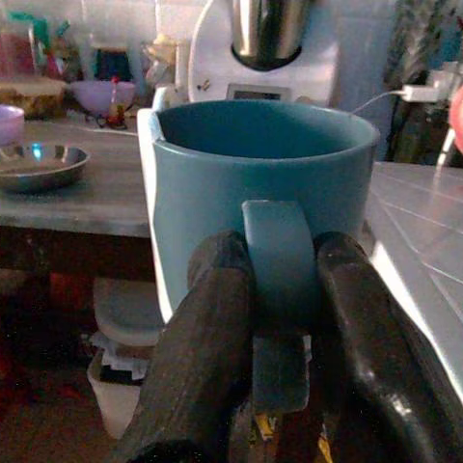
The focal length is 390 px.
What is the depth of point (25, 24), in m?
0.786
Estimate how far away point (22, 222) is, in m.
0.399
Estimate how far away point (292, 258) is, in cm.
8.1
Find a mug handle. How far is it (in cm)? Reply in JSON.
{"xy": [279, 236], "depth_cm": 8.5}
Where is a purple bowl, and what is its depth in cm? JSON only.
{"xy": [92, 94], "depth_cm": 79.7}
